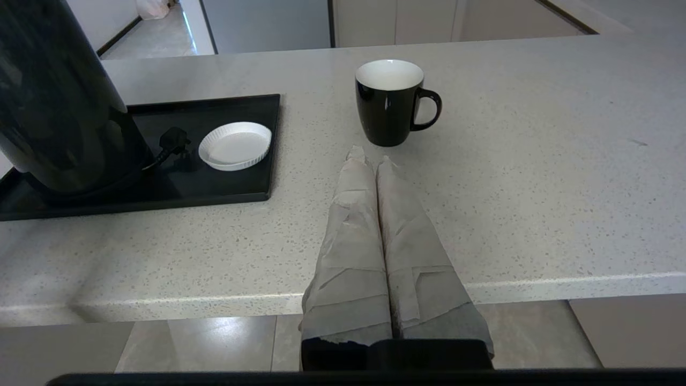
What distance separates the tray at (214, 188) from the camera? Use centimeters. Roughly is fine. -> 43cm
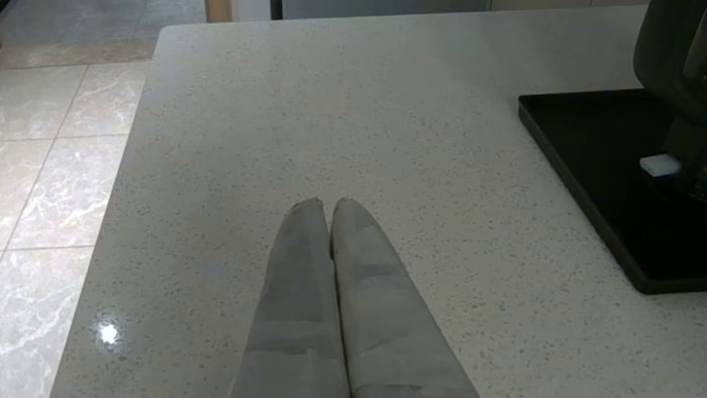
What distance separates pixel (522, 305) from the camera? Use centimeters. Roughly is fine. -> 44cm
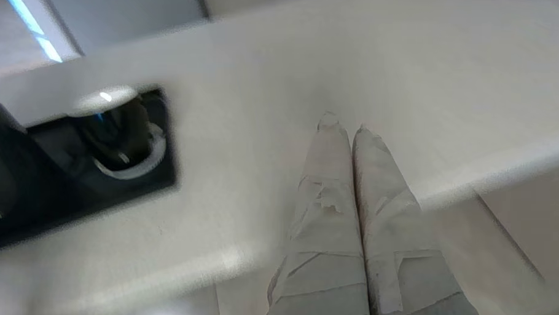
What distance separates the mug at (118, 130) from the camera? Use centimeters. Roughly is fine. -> 54cm
